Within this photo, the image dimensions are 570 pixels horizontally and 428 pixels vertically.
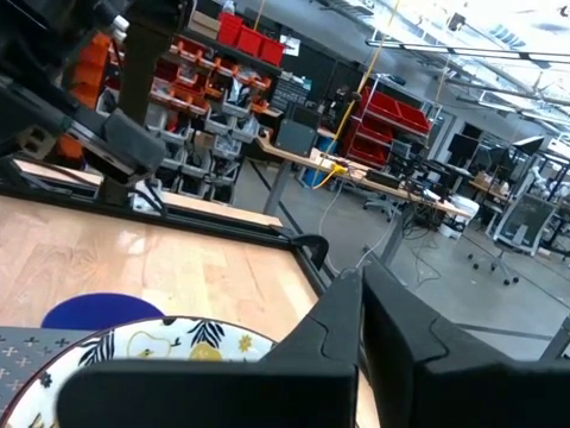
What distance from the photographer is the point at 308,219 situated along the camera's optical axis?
3.854 meters

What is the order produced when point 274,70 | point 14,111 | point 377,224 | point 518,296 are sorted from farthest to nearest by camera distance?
point 377,224, point 518,296, point 274,70, point 14,111

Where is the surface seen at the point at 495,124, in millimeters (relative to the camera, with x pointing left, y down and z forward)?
(-3070, -1306, 5283)

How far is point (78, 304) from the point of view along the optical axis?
41.6 cm

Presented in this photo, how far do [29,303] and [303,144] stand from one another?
214.4 cm

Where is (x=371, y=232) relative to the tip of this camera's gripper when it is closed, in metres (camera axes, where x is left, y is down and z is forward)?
(-0.939, 0.184, 4.042)

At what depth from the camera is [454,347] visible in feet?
0.192

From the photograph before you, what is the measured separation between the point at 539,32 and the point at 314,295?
5.118 metres

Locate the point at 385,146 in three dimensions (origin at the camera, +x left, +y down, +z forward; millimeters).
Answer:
(-1199, -795, 4446)

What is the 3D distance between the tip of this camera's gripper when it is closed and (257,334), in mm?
87

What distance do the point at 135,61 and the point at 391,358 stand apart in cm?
56.0

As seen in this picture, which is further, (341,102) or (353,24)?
(353,24)

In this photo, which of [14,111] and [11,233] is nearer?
[14,111]

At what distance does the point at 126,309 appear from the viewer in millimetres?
442

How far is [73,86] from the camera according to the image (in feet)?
7.933

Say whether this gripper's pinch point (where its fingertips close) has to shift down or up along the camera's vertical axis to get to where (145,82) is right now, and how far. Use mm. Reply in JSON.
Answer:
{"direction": "up", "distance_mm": 205}

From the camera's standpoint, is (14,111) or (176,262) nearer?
(14,111)

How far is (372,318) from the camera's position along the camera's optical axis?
0.083m

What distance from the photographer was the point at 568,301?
409.0 centimetres

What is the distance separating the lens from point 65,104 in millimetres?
205

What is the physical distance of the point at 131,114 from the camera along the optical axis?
0.603 m

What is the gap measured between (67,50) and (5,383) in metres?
0.173

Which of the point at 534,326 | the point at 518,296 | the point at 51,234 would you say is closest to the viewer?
the point at 51,234

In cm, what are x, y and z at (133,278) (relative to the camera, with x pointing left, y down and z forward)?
(21.6, 9.3, 56.8)

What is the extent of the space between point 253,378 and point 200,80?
244.7 cm

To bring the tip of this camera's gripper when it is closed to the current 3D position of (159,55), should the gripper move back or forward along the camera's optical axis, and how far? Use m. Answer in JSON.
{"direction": "forward", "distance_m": 0.416}

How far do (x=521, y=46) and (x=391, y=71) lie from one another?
65.46 inches
